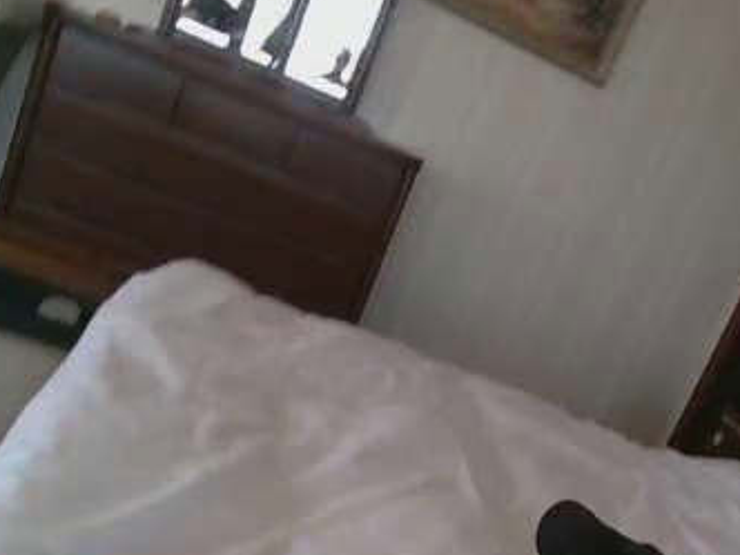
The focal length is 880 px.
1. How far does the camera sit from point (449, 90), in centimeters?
315.6 centimeters
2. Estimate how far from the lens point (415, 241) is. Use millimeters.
3265 millimeters
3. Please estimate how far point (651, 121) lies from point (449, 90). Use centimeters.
76.8 centimeters
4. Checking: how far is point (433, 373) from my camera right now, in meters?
1.383 meters
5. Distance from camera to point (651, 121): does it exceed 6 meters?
no
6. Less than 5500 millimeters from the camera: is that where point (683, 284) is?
yes
